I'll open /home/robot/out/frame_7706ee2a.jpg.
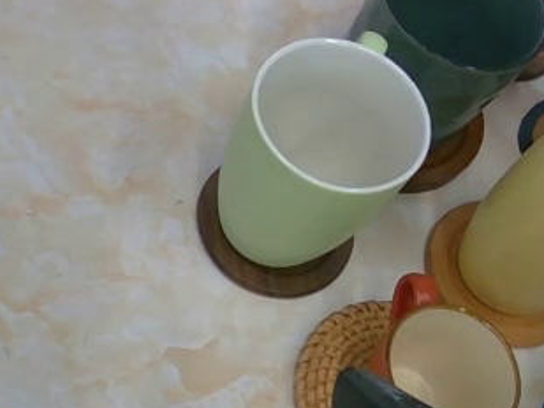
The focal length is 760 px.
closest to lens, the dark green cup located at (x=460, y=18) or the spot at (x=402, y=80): the spot at (x=402, y=80)
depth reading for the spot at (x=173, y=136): 18in
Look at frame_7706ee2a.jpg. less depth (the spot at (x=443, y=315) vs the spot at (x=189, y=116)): the spot at (x=443, y=315)
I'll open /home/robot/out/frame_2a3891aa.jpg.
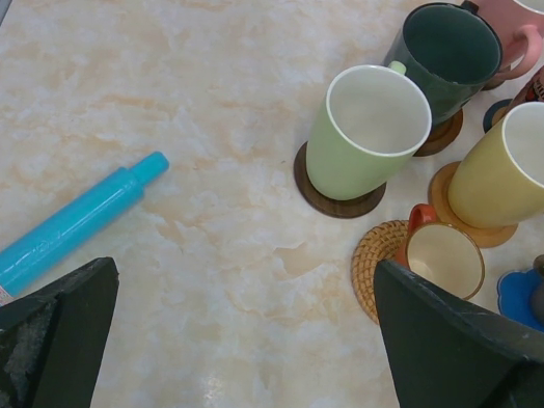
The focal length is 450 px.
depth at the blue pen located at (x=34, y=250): 13in
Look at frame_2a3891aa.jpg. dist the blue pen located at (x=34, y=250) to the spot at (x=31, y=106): 6in
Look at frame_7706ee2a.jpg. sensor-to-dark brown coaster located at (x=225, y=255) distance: 16in
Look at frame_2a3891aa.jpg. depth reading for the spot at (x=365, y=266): 16in
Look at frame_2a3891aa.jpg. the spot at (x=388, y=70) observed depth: 14in
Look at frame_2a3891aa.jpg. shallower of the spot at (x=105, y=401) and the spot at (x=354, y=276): the spot at (x=105, y=401)
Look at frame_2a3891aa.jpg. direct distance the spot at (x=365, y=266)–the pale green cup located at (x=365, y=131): 5in
